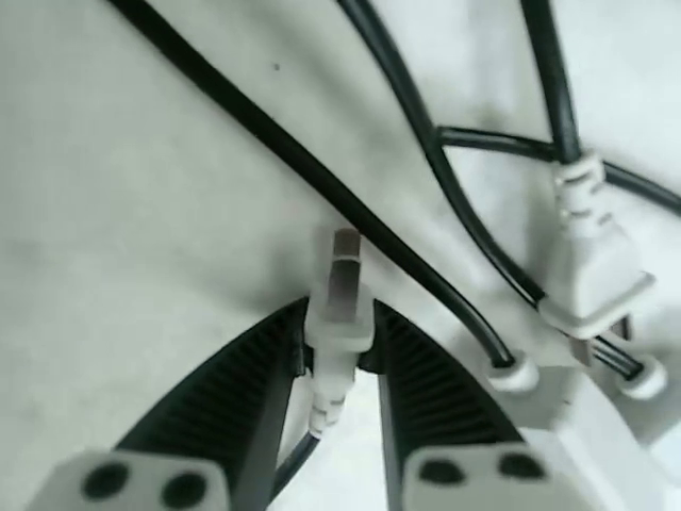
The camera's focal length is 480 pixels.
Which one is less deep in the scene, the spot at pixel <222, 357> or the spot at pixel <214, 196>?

the spot at pixel <222, 357>

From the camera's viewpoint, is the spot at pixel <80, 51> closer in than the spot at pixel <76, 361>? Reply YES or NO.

YES

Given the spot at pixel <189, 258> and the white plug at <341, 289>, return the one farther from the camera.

the spot at pixel <189, 258>

